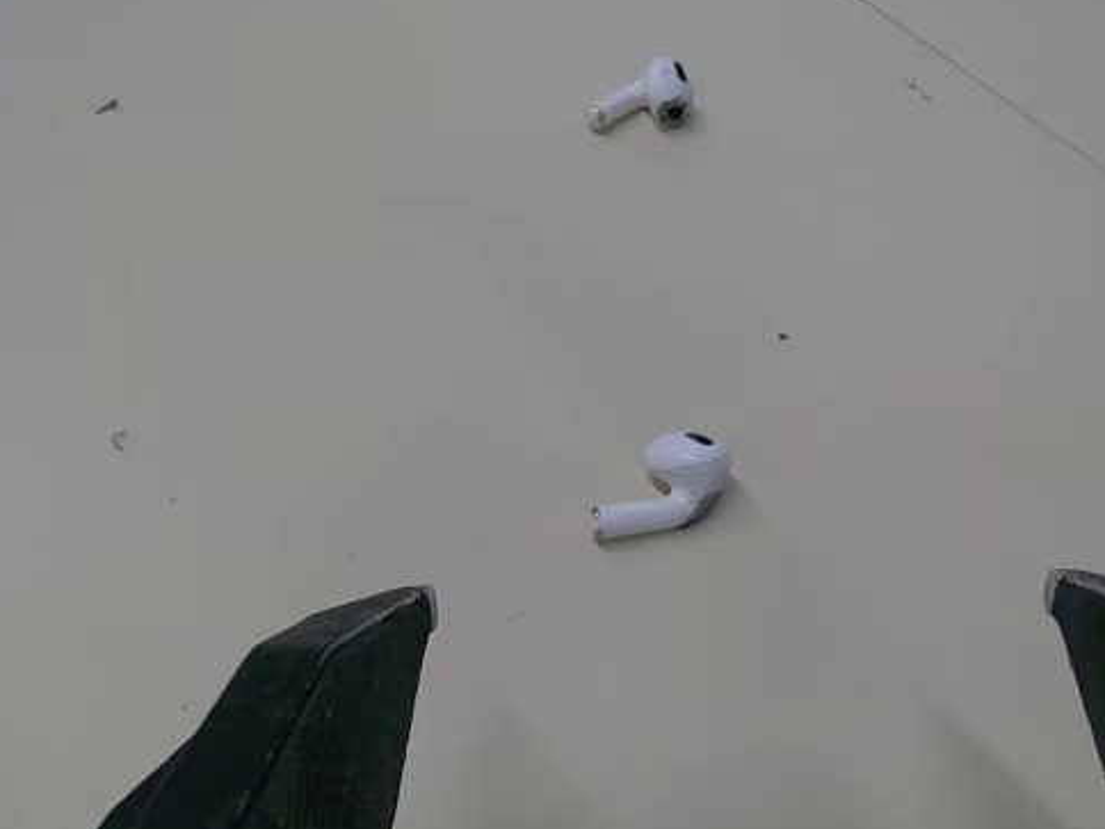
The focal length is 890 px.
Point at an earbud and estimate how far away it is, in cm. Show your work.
Position in the image: (688, 464)
Edges: (629, 536), (712, 439)
Span in the image = √((712 - 629)² + (536 - 439)²) = 128 px
Actual span ≈ 2.7 cm
Depth = focal length × actual span / span in the image = 890 × 2.7 / 128 = 18.8 cm
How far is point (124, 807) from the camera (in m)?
0.062
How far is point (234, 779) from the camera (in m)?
0.062
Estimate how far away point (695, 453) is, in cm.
18.2
